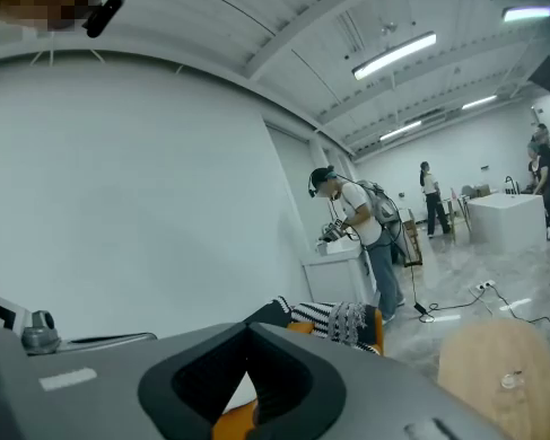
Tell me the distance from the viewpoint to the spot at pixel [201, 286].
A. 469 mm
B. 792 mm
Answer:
B. 792 mm
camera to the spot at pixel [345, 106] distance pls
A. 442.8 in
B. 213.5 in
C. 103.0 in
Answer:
C. 103.0 in
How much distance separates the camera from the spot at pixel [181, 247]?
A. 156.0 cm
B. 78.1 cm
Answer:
B. 78.1 cm
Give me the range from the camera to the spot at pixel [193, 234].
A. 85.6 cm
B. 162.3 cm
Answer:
A. 85.6 cm
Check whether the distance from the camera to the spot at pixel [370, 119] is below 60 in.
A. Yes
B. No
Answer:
B. No
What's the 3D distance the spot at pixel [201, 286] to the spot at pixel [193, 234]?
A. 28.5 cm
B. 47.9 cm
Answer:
A. 28.5 cm
